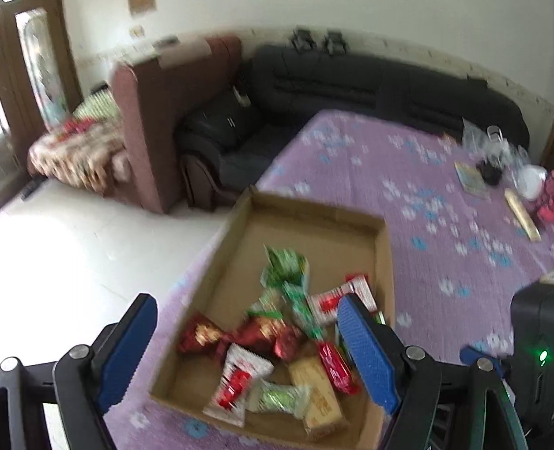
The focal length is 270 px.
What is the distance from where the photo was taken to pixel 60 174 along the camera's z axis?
150.5 cm

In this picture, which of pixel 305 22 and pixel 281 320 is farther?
pixel 305 22

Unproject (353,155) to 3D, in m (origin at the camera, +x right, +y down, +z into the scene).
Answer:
(0.167, -0.148, 0.558)

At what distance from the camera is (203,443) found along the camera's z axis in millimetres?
178

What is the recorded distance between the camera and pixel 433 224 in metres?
0.408

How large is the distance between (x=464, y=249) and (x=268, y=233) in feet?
1.064

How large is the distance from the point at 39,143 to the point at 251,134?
1867mm

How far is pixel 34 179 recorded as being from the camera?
5.868ft

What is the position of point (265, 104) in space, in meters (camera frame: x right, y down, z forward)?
(-0.057, -0.705, 1.480)

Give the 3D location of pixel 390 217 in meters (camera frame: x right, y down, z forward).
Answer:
(0.185, -0.012, 0.417)

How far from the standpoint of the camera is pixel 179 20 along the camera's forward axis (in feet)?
5.043

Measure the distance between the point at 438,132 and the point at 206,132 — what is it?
1224 millimetres

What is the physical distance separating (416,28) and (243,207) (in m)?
1.658

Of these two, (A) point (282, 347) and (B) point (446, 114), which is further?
(B) point (446, 114)

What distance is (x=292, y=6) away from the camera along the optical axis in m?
1.308

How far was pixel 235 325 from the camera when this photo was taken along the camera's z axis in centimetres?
27.1

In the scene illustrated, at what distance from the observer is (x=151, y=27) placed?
63.54 inches

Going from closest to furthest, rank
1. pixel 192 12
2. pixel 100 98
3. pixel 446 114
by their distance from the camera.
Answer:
pixel 446 114 < pixel 192 12 < pixel 100 98

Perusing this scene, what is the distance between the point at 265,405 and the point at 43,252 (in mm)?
1778

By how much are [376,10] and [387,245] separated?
161.8 cm

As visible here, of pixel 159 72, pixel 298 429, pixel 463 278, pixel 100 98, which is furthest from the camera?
pixel 100 98

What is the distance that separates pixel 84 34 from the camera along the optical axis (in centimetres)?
170.8
